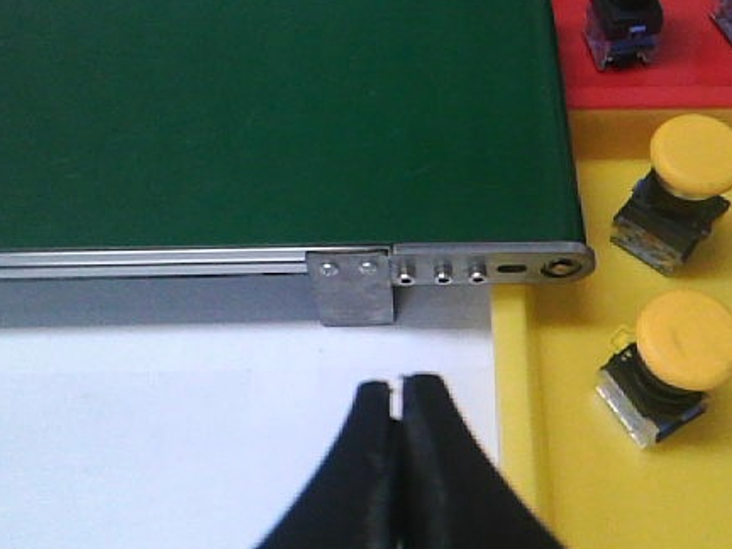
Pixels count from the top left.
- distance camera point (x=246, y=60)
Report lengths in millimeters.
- 371 mm.
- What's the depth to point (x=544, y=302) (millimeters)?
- 388 mm.
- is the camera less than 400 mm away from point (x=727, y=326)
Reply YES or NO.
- YES.
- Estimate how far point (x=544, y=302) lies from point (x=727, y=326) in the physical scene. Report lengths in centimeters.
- 10.2 cm.
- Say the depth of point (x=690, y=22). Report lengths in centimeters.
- 45.7 cm.
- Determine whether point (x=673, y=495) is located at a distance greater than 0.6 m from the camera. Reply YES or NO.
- NO.
